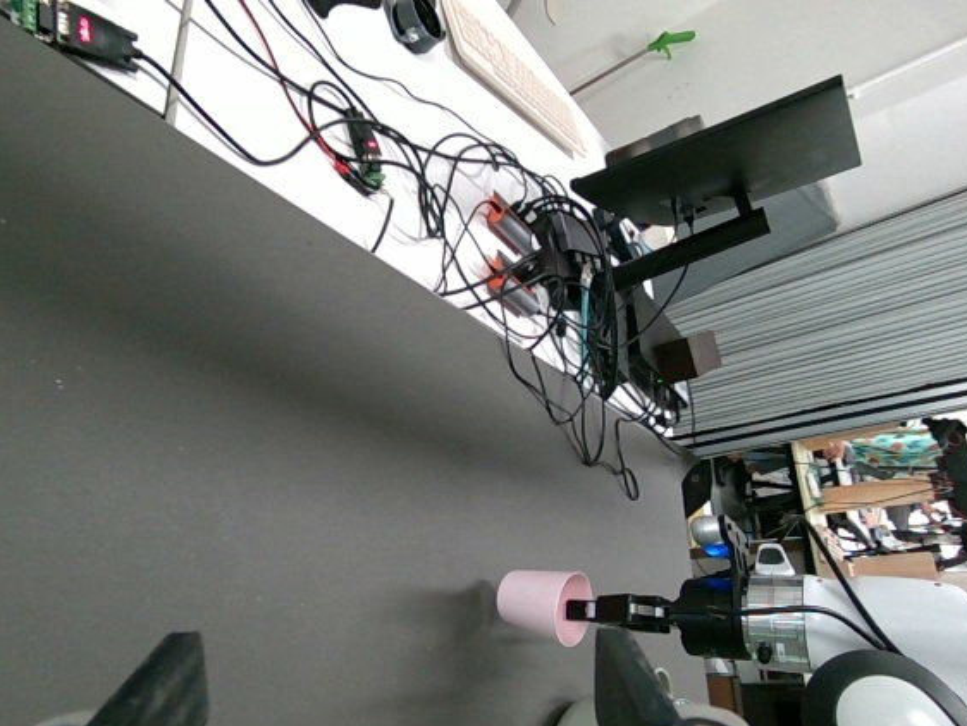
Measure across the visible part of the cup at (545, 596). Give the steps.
Actual span ≈ 6.4 cm
Edges: (545, 572), (545, 635)
Span in the image = 635 - 572 = 63 px
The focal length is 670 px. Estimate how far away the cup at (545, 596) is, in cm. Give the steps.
Depth = focal length · actual span / span in the image = 670 · 6.4 / 63 = 68.1 cm
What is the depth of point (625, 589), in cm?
104.9
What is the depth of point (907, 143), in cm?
199.4
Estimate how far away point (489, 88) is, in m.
1.078
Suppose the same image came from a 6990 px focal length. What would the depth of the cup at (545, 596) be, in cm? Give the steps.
Depth = focal length · actual span / span in the image = 6990 · 6.4 / 63 = 710.1 cm
